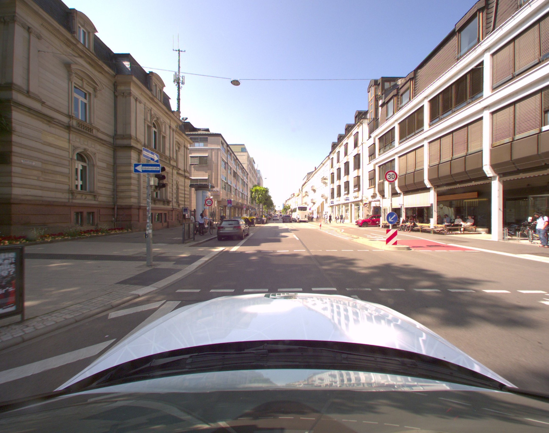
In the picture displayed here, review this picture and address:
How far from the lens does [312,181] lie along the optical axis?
6960 centimetres

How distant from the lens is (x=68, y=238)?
1108cm

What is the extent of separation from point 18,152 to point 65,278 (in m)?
10.3

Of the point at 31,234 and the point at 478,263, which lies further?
the point at 31,234

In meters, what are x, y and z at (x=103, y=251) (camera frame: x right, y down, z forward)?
(-7.16, 1.45, 8.43)

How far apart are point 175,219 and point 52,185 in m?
11.5

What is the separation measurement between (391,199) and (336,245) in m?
15.6

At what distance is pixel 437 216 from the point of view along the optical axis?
19.5m

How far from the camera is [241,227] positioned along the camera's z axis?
13601 mm

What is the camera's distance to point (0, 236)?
30.1 ft

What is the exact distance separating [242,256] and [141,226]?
13519 mm

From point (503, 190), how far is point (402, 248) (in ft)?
36.9

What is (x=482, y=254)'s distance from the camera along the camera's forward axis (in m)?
8.23

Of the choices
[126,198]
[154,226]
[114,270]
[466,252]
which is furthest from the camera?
[154,226]

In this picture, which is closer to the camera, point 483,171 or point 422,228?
point 483,171

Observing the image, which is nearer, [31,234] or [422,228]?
[31,234]

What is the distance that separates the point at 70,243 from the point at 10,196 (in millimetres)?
3434

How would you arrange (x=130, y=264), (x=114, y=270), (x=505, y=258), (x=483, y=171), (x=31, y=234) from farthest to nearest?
(x=483, y=171)
(x=31, y=234)
(x=505, y=258)
(x=130, y=264)
(x=114, y=270)

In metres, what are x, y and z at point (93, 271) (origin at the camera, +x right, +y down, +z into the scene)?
(-5.01, 1.50, 5.58)

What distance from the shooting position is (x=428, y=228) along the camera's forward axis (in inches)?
650

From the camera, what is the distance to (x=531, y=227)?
35.2 ft

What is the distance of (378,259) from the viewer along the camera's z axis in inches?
281

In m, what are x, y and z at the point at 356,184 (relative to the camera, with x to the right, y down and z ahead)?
(11.70, -4.56, 30.80)
